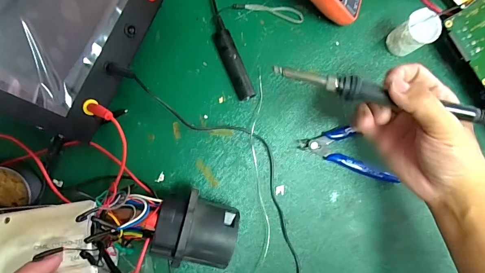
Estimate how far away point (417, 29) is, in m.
0.36
